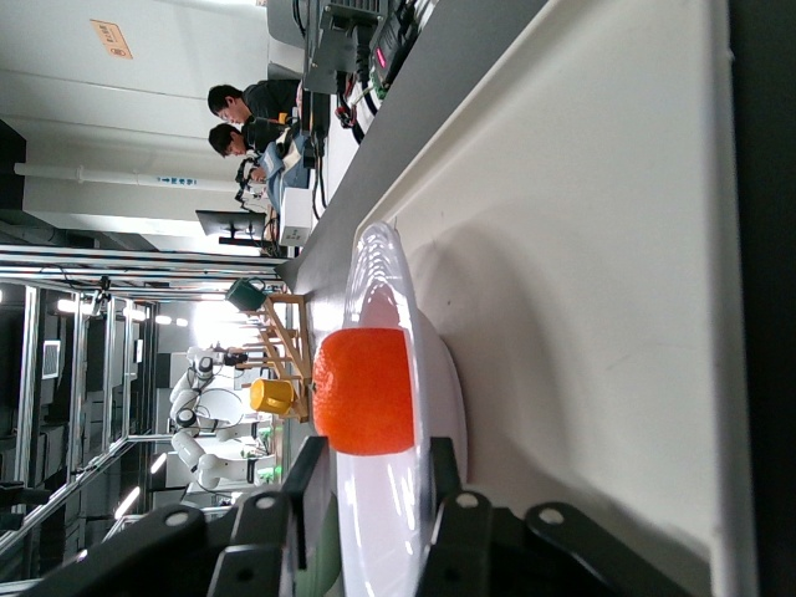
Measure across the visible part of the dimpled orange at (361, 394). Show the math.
Physical size ≈ 5.9 cm
Edge pixels: (357, 329), (365, 454)
Apparent size = √((365 - 357)² + (454 - 329)²) = 125 px
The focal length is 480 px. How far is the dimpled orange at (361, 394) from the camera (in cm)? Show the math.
Distance = focal length · physical size / apparent size = 480 · 5.9 / 125 = 22.7 cm
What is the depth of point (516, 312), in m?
0.18
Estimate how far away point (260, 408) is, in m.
0.96
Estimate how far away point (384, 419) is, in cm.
21.6
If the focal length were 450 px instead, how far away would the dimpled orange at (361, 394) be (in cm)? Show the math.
Distance = focal length · physical size / apparent size = 450 · 5.9 / 125 = 21.2 cm
